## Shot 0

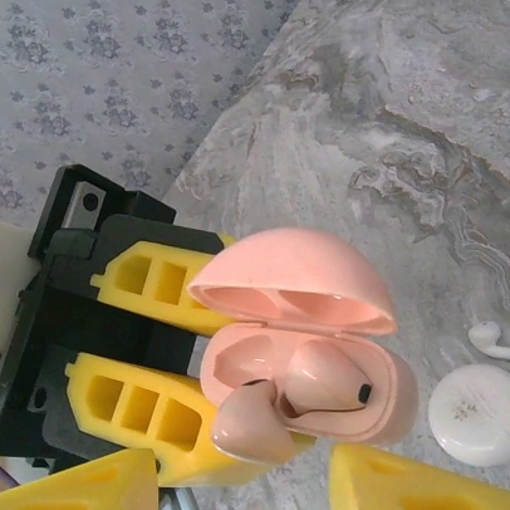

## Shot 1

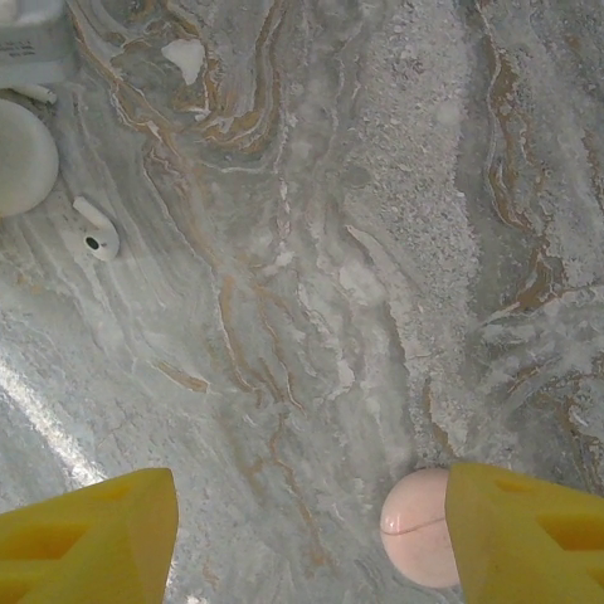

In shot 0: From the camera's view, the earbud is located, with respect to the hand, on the right.
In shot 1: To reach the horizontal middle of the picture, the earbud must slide right.
